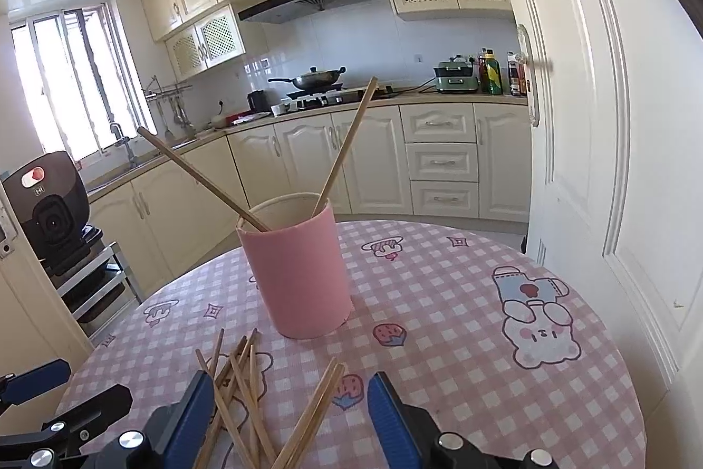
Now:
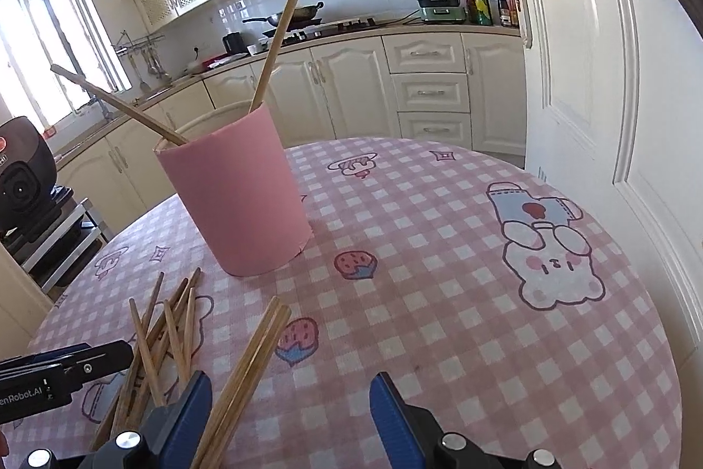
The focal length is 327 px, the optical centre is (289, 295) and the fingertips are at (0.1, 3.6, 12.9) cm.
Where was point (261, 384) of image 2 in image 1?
[322, 423]
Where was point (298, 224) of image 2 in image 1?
[344, 300]
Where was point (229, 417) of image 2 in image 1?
[300, 448]
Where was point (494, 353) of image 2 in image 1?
[493, 400]
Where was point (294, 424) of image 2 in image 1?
[348, 452]
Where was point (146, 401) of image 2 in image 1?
[218, 434]
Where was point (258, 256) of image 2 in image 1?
[312, 324]
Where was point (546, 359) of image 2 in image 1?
[531, 403]
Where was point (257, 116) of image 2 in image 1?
[323, 212]
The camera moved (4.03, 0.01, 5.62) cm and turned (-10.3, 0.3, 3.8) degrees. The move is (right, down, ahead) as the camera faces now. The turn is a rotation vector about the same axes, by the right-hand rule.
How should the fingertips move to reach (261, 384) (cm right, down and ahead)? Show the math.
Same point in image 1: (322, 423)
Lens distortion: small
Without the rotation = (322, 423) rotated by (10.3, -0.3, -3.8) degrees = (325, 357)
Disparity in x = 325 - 261 = 64 px
Pixels from centre = 325 - 289 = 36 px
Depth = (focal length * move right - pixels from centre * move ahead) / disparity = (327 * 4.03 - 36 * 5.62) / 64 = (1317.81 - 202.32) / 64 = 1115.49 / 64 = 17.4 cm
Right of the camera = (x - centre x) * depth / focal length = (261 - 289) * 17.4 / 327 = -1.5 cm
Down from the camera = (y - centre y) * depth / focal length = (384 - 295) * 17.4 / 327 = 4.7 cm
Offset = (right, down, depth) - fingertips = (-1.5, 4.7, 17.4) - (0.1, 3.6, 12.9) = (-1.6, 1.1, 4.5) cm
Would closing now pinch that exact spot? no
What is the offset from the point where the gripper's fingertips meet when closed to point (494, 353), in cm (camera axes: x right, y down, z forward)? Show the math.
Same point in image 1: (493, 400)
Lens distortion: too large to triangulate
Depth by eye ≈ 13.8 cm
Right of the camera ≈ 10.2 cm
Down from the camera ≈ 2.9 cm
Offset = (right, down, depth) - fingertips = (10.2, 2.9, 13.8) - (0.1, 3.6, 12.9) = (10.1, -0.7, 0.9) cm
Would closing now pinch that exact spot? no
